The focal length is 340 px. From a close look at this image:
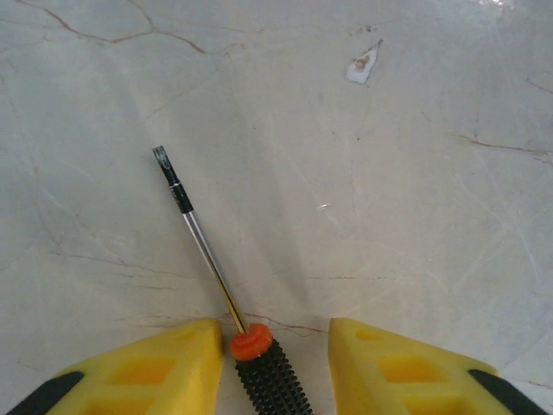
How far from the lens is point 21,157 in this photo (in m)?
0.076

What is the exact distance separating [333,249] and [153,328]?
5.2 cm

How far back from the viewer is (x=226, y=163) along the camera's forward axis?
8.2 cm

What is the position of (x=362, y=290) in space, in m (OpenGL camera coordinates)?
(0.025, -0.023, -0.094)

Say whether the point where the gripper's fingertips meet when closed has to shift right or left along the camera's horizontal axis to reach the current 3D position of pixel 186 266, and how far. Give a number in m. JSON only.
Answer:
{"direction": "left", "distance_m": 0.022}

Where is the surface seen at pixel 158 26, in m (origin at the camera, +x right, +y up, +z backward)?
(-0.025, 0.040, -0.073)

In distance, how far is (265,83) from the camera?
0.258ft

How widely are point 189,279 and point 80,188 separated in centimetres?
3.4

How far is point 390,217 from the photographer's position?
90mm

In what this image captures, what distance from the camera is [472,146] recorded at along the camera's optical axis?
0.088 metres

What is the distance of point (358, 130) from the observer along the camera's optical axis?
0.083 m

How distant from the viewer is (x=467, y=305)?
99 mm

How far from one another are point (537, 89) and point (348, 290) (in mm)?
71

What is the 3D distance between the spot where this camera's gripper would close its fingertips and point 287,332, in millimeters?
4

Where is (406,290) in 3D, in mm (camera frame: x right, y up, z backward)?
(38, -23, -95)

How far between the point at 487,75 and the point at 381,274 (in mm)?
57

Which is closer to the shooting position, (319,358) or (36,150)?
(36,150)

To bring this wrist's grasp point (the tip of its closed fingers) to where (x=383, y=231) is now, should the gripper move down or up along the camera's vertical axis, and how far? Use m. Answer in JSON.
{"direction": "up", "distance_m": 0.029}

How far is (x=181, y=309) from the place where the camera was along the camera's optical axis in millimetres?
88

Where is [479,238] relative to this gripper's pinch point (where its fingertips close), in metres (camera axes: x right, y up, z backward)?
(0.058, 0.027, -0.001)

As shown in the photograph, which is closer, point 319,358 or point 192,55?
point 192,55

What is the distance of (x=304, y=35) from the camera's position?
7.7 centimetres

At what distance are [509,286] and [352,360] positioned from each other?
63 millimetres

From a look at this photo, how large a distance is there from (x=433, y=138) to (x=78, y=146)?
86mm
